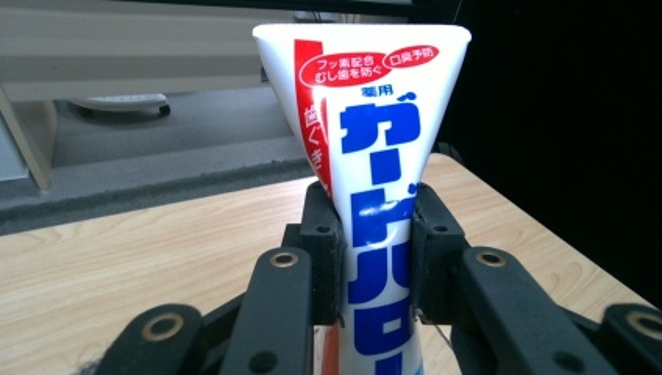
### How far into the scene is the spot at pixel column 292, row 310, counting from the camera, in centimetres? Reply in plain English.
Maybe 5.7 cm.

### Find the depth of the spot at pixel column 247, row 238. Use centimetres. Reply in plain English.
33.7 cm, roughly.

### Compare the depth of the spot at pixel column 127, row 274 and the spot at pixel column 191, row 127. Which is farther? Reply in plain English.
The spot at pixel column 191, row 127.

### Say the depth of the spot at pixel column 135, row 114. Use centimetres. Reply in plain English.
Looks like 170.9 cm.

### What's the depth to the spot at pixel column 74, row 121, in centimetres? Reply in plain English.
158.7 cm.

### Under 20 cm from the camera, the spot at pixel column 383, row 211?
Yes.

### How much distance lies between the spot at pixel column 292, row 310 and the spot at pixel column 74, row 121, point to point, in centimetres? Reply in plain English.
The distance is about 197.8 cm.

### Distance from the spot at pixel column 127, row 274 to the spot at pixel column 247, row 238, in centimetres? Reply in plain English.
Looks like 10.6 cm.

